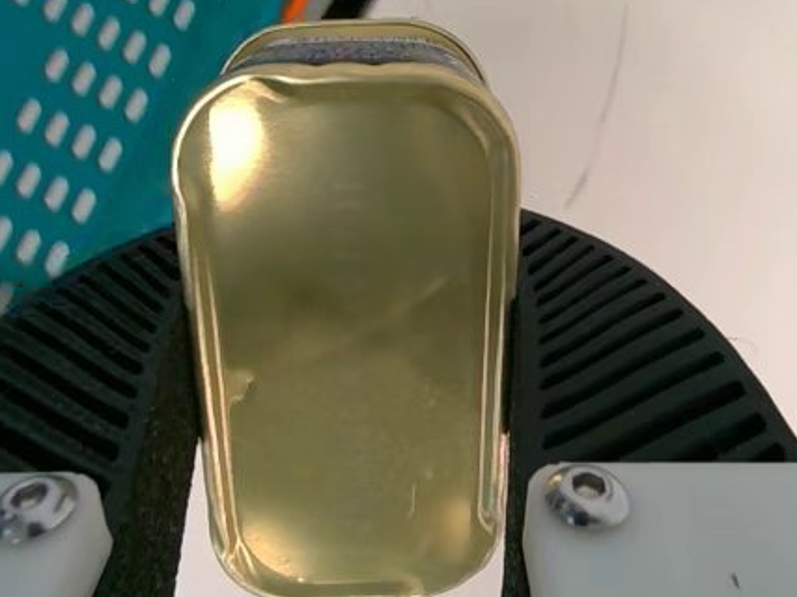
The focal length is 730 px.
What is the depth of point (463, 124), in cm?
9.8
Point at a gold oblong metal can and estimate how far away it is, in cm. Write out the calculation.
Pixel: (346, 357)
Edge pixels: (191, 316), (508, 307)
Span in the image = sqrt((508 - 191)^2 + (316 - 307)^2) = 317 px
Actual span: about 4.6 cm
Depth = focal length * actual span / span in the image = 730 * 4.6 / 317 = 10.6 cm
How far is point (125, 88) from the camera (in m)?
0.478
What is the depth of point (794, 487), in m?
0.067
